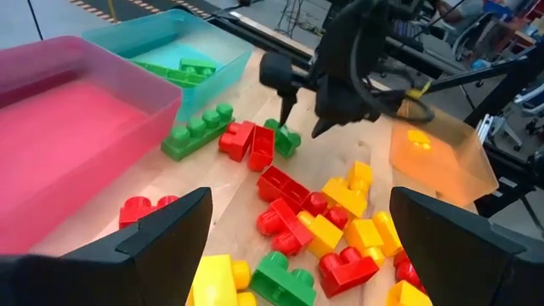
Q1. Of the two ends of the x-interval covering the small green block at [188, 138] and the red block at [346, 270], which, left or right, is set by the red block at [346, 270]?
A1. right

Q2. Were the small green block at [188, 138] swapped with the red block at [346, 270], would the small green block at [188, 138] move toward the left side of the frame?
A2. no

